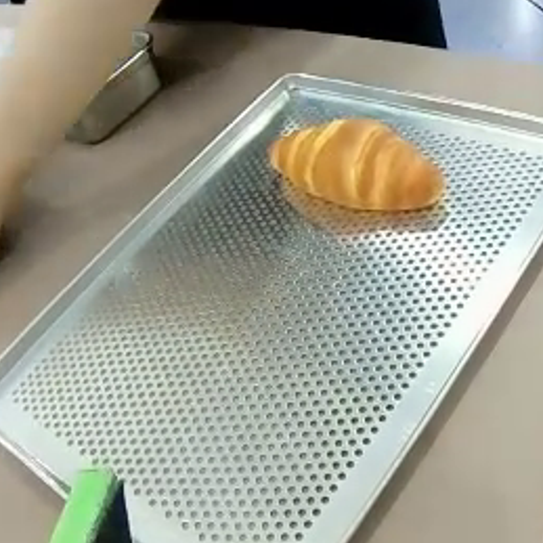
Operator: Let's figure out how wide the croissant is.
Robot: 64 millimetres
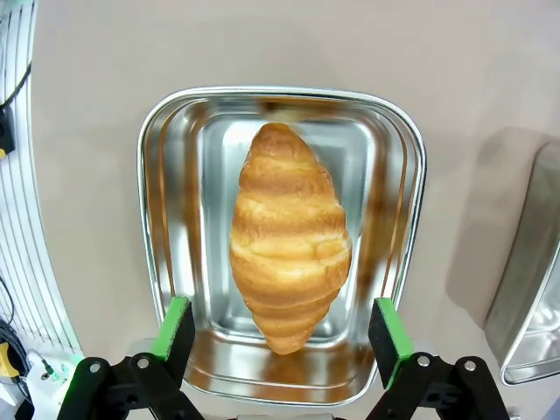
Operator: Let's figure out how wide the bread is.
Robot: 64 millimetres
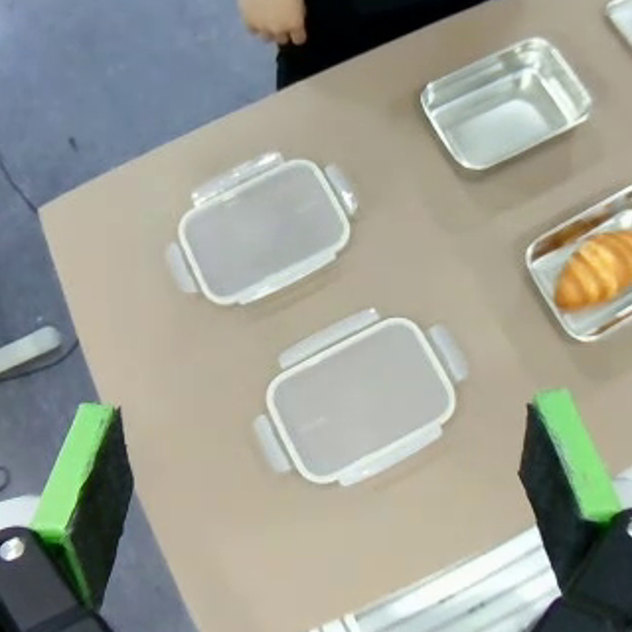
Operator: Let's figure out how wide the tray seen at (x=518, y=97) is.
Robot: 121 millimetres
